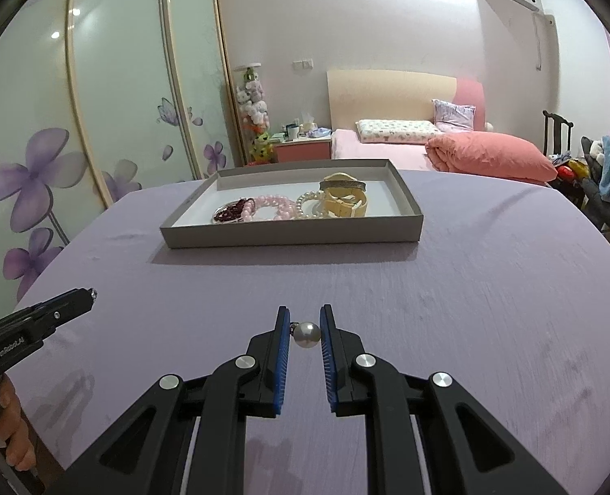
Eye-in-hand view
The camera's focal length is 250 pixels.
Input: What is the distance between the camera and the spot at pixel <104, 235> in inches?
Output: 15.4 in.
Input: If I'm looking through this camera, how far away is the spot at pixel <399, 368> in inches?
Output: 6.1 in.
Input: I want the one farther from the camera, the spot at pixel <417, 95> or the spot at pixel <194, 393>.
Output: The spot at pixel <417, 95>.
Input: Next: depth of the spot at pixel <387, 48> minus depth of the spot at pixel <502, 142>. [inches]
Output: 25.4 in.
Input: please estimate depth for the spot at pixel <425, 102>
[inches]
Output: 67.9 in.
